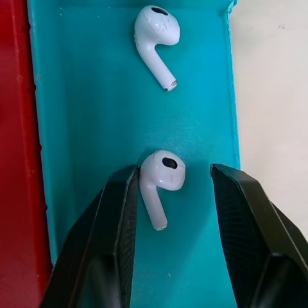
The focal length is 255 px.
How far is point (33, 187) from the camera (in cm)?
7.3
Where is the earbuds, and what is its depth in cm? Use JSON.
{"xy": [158, 179], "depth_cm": 10.0}
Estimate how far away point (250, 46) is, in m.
0.120
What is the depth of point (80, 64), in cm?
10.2
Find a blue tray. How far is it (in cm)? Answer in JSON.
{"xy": [88, 109], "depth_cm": 10.1}
